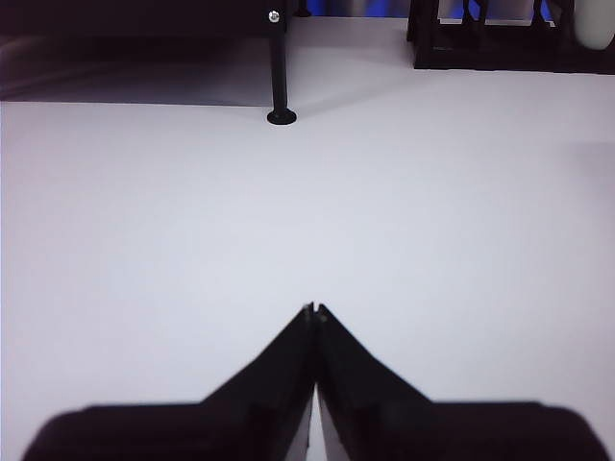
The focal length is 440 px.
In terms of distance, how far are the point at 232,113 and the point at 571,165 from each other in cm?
31.5

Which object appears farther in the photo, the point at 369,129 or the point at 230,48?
the point at 230,48

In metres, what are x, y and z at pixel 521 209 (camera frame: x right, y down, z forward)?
(0.152, -0.016, 0.323)

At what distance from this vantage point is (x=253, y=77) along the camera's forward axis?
513mm

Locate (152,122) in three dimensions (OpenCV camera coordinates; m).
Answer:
(-0.159, -0.107, 0.428)

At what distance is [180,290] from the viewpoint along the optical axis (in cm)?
26.4

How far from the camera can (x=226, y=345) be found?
0.773ft

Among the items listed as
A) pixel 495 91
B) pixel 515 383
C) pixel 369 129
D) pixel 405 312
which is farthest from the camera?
pixel 495 91

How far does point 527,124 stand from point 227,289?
334 millimetres

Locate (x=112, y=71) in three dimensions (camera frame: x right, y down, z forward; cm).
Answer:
(-24.2, -19.2, 52.6)

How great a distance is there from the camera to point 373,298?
0.259 metres

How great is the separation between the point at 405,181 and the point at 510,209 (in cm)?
8.1

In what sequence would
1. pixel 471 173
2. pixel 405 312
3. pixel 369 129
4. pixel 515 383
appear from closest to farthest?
1. pixel 515 383
2. pixel 405 312
3. pixel 471 173
4. pixel 369 129

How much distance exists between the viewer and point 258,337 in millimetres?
239

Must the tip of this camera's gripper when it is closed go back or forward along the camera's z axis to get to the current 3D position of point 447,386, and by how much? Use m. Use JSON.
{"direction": "forward", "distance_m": 0.085}

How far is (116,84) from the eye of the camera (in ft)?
1.627

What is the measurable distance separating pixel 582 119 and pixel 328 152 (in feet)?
0.847

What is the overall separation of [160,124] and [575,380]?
390 millimetres

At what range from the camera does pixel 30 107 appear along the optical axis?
452mm

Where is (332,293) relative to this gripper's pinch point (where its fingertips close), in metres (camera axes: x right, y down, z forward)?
(0.010, 0.011, 0.130)

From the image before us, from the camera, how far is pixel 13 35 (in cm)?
36.2

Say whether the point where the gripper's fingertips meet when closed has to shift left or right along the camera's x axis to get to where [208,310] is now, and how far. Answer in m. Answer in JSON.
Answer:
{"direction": "left", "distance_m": 0.062}

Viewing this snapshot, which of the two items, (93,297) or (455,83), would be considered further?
(455,83)

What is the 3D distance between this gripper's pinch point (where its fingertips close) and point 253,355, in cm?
11.0

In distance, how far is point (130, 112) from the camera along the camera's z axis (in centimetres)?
44.3

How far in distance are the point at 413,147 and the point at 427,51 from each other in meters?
0.195

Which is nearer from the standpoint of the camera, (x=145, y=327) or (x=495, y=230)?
(x=145, y=327)
